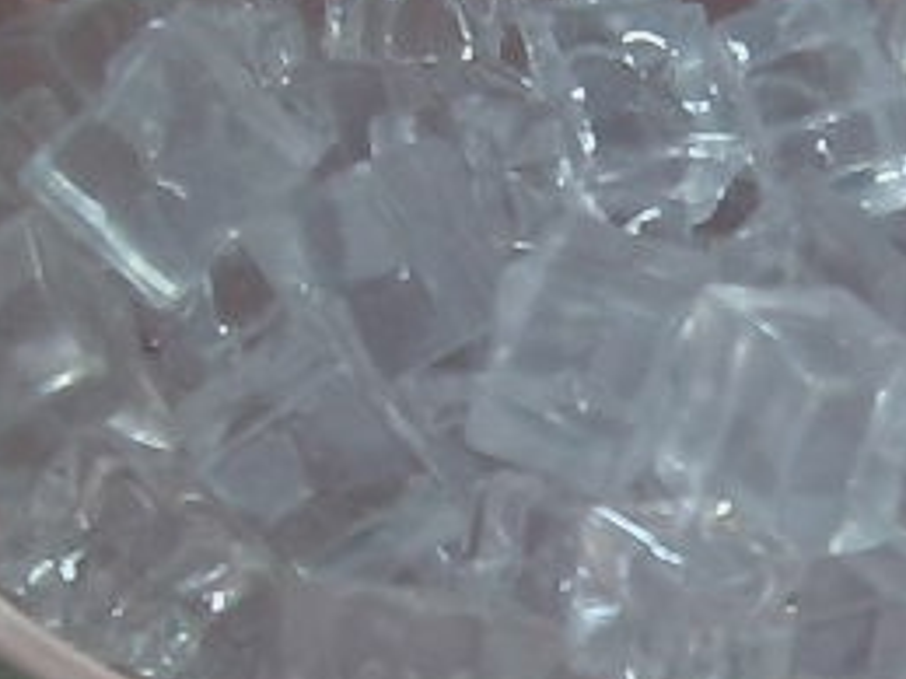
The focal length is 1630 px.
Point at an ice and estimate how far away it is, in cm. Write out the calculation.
Pixel: (823, 96)
Opposite edges: (753, 136), (902, 75)
Size in the image = √((902 - 753)² + (136 - 75)²) = 161 px
Physical size ≈ 2.2 cm
Depth = focal length × physical size / size in the image = 1630 × 2.2 / 161 = 22.3 cm
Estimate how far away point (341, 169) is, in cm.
20.1
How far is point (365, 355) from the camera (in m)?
0.182
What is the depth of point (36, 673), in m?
0.125
